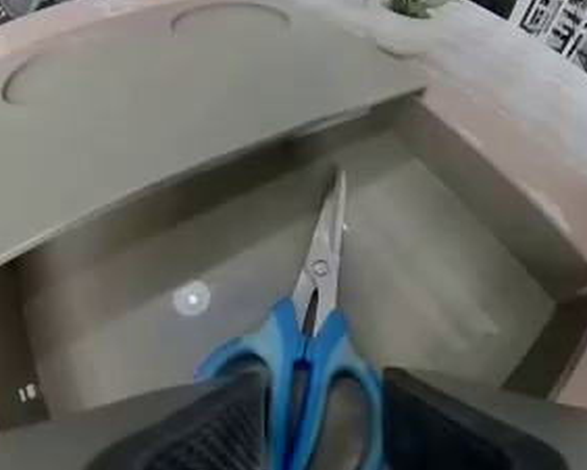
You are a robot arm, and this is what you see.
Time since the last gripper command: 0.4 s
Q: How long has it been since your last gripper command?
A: It has been 0.4 seconds since my last gripper command.
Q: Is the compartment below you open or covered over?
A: It is open, so its inside can be seen.
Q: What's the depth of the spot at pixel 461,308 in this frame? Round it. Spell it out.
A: Five inches.
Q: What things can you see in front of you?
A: I can see a pair of scissors, an open box-like compartment with a flat panel beside it, part of a plant in a pale pot, and my gripper's dark fingers.
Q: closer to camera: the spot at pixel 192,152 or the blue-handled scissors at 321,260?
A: The spot at pixel 192,152.
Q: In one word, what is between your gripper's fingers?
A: Scissors
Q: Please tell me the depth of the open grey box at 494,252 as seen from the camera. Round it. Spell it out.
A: Six inches.
